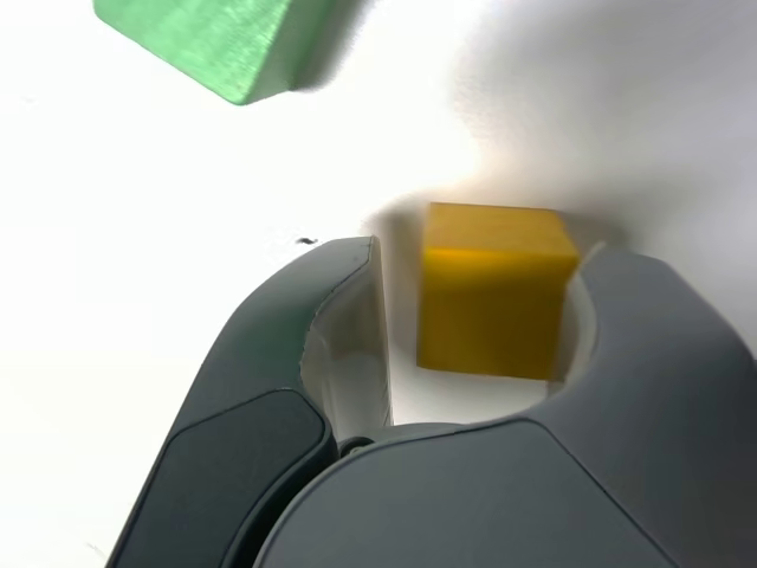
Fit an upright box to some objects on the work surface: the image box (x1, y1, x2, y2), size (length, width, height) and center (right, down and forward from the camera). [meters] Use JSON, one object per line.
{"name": "yellow cube", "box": [418, 204, 580, 380], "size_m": [0.037, 0.034, 0.052], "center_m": [0.032, -0.004, 0.138]}

